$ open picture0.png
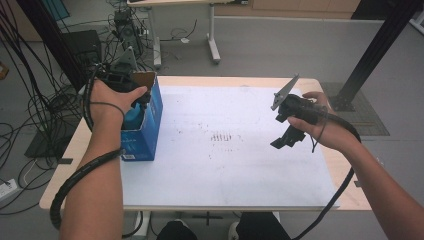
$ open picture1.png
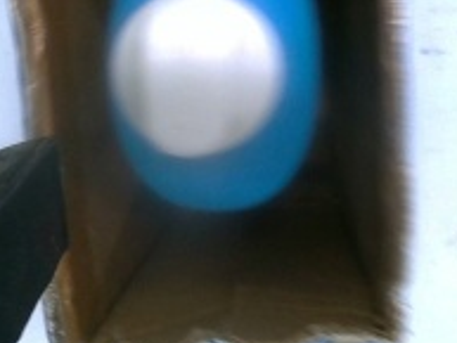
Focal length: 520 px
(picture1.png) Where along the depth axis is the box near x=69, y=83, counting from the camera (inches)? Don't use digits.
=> six inches
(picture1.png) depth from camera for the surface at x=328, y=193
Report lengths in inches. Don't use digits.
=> eleven inches
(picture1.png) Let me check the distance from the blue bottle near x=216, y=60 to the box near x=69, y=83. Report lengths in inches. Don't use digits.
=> three inches
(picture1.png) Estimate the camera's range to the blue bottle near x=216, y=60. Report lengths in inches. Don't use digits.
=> four inches
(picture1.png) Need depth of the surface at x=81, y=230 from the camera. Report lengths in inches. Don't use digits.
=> six inches
